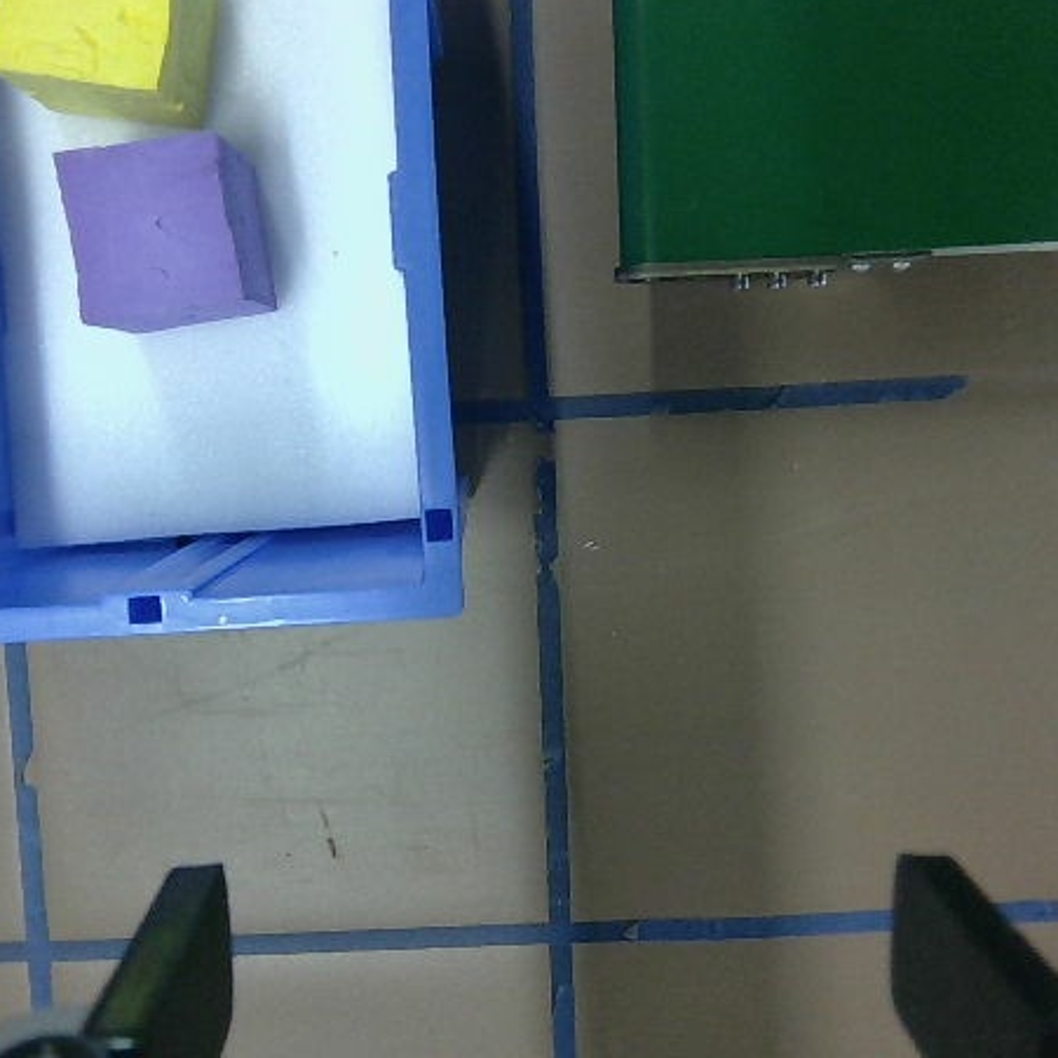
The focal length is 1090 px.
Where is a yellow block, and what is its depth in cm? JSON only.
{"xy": [99, 19], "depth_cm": 37.4}
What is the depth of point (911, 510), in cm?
47.3
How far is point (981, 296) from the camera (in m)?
0.464
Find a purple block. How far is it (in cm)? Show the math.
Position in the image: (160, 233)
Opposite edges: (73, 247), (259, 216)
Span in pixels = √((259 - 73)² + (247 - 216)²) = 189 px
Real span ≈ 7.0 cm
Depth = focal length × real span / span in pixels = 1090 × 7.0 / 189 = 40.4 cm
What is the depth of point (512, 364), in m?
0.472
